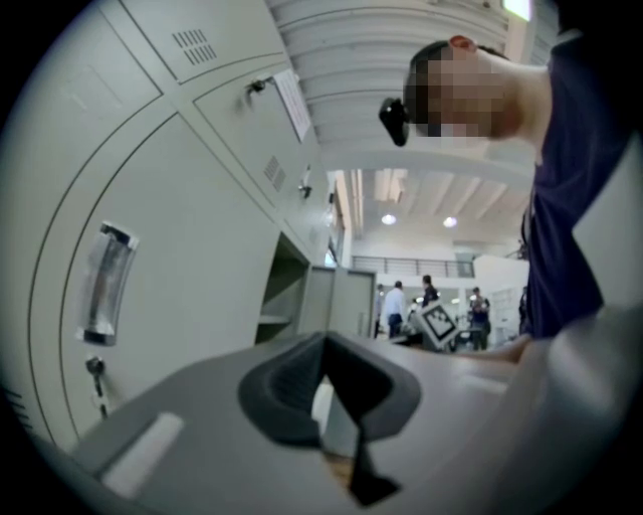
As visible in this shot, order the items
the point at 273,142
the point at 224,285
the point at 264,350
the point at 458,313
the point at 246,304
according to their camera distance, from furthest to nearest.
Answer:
the point at 458,313 → the point at 273,142 → the point at 246,304 → the point at 224,285 → the point at 264,350

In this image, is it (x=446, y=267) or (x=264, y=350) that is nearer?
(x=264, y=350)

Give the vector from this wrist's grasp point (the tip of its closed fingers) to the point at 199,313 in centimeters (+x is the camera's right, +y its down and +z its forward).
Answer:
(-17.1, 2.1, 5.0)

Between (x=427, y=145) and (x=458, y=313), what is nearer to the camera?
(x=427, y=145)

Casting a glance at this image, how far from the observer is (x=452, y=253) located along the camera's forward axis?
4.959m

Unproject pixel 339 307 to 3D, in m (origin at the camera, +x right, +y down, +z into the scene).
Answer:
(0.053, 0.171, 0.501)

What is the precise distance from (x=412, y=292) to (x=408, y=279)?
1.694ft

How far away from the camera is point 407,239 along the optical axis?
18.559ft

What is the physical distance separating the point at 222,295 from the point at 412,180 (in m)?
5.313

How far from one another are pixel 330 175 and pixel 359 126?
4.183 ft

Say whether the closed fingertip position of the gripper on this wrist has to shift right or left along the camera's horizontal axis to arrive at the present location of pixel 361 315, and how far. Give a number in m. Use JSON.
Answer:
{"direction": "right", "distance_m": 0.121}

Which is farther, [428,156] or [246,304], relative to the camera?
[428,156]

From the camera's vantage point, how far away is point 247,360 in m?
0.062

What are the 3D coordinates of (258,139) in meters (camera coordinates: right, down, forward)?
(-0.128, -0.232, 0.241)

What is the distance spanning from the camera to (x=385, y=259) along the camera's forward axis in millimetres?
5774

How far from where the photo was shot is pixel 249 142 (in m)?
0.221

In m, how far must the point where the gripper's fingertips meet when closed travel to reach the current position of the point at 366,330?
0.438

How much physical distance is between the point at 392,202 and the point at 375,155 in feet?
13.887

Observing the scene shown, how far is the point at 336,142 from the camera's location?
4.619 ft

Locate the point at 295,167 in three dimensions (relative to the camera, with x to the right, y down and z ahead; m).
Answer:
(-0.081, -0.261, 0.400)

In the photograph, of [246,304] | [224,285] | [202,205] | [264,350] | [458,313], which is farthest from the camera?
[458,313]

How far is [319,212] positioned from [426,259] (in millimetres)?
6101

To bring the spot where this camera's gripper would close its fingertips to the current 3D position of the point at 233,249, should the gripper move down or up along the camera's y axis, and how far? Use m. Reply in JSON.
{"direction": "up", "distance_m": 0.065}

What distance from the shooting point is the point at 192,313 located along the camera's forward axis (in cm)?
15.0

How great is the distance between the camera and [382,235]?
5982 mm

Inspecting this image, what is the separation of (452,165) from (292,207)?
5.642 feet

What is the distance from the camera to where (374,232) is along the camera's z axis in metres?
6.068
